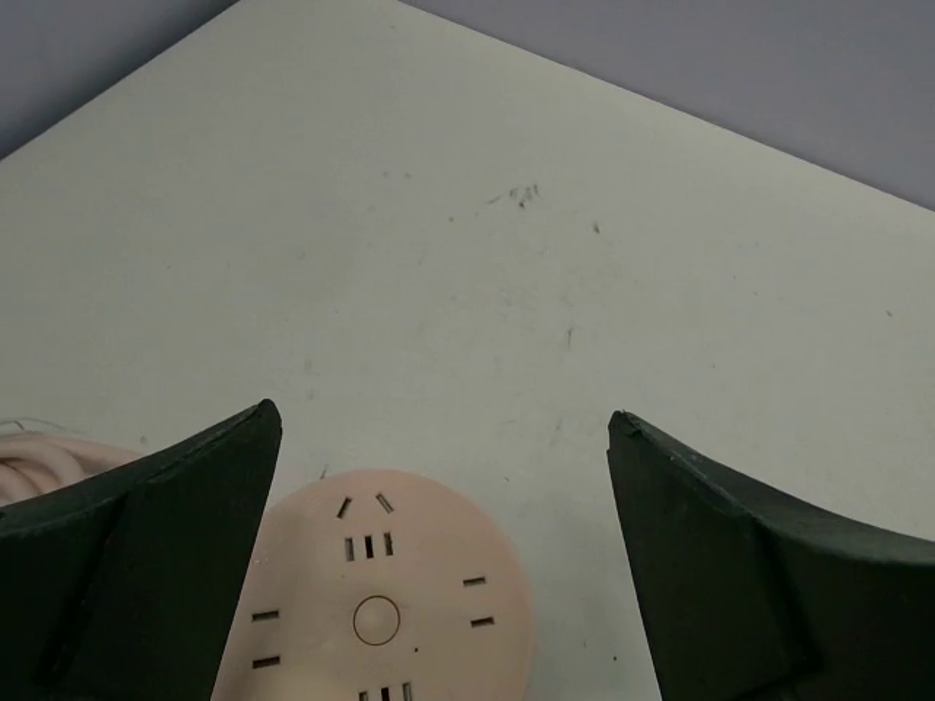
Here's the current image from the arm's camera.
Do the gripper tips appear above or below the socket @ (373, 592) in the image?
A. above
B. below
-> A
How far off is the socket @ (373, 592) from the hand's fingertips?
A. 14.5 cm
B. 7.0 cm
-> B
